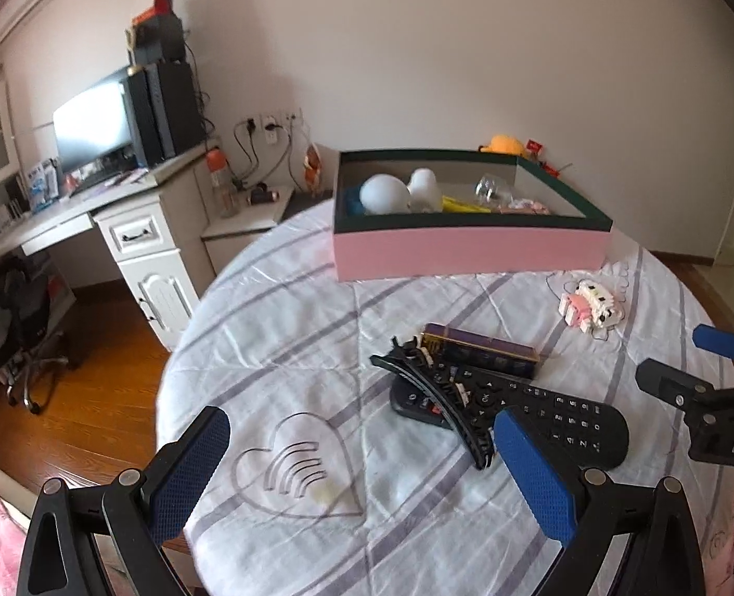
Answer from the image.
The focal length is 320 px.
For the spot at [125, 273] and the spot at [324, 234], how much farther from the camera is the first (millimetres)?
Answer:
Roughly 548 mm farther from the camera.
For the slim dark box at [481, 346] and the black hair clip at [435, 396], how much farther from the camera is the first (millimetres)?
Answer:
Roughly 30 mm farther from the camera.
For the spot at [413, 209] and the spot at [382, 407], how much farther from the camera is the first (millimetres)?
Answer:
Roughly 135 mm farther from the camera.
